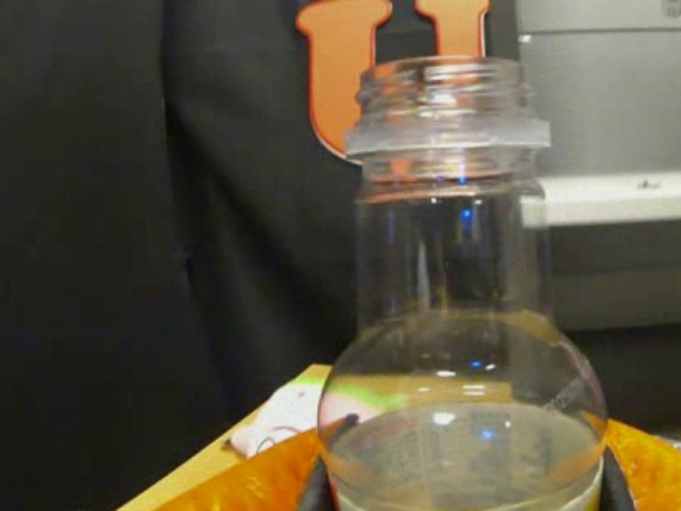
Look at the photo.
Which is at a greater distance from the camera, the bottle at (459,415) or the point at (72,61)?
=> In this photo, of the bottle at (459,415) and the point at (72,61), the more distant one is the point at (72,61).
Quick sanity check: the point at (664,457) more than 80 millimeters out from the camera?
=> Yes
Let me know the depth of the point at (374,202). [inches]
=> The estimated depth of the point at (374,202) from the camera is 4.0 inches.
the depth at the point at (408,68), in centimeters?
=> From the viewpoint of this photo, the point at (408,68) is 9.6 centimeters away.
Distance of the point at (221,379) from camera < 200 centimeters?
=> Yes
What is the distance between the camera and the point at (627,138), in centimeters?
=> The camera is separated from the point at (627,138) by 46.5 centimeters.
